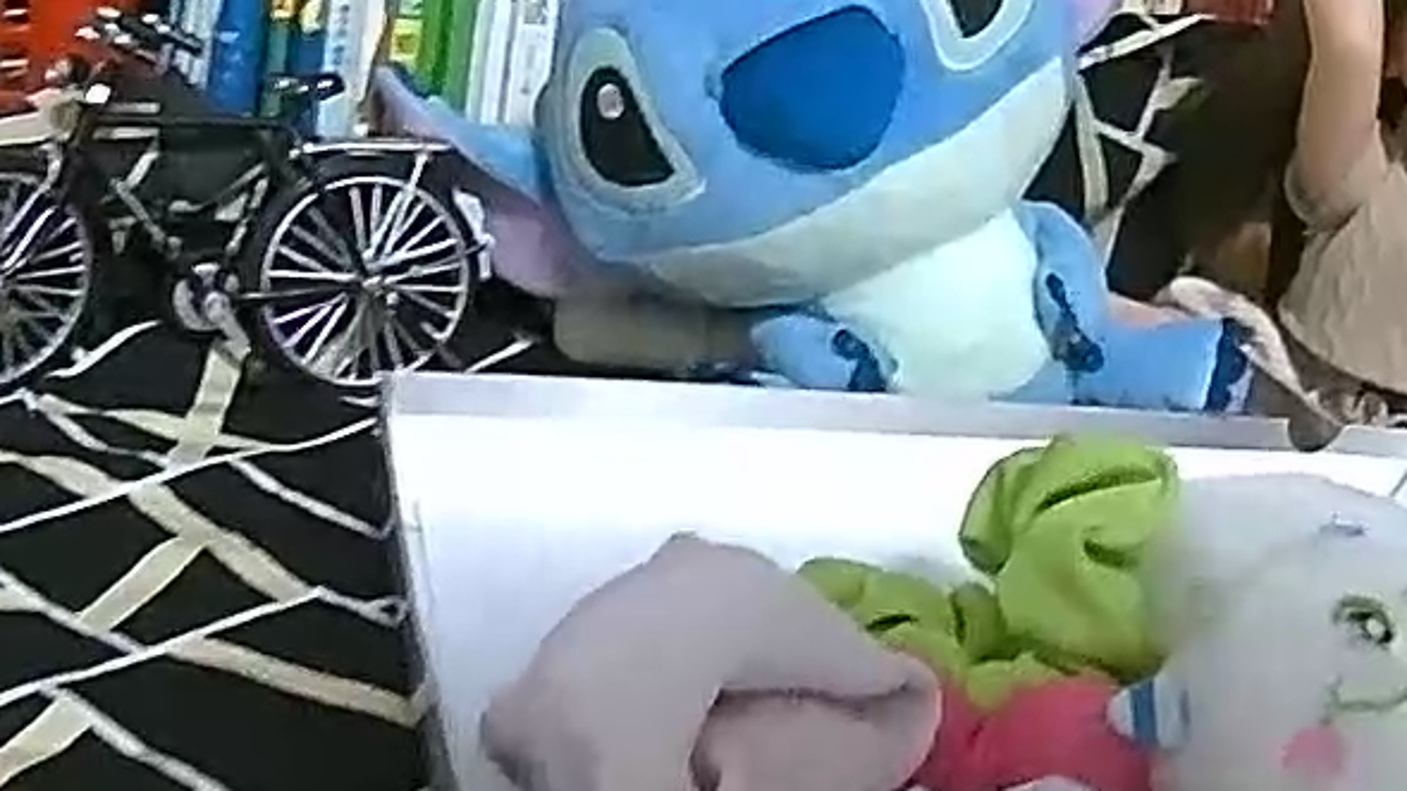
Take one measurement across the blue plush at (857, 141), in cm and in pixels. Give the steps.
True size ≈ 17.6 cm
Endpoints: (496, 237), (1071, 85)
Apparent size = sqrt((1071 - 496)^2 + (237 - 85)^2) = 595 px
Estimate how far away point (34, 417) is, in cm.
45.8
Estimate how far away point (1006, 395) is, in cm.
49.7
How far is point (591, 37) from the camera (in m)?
0.464
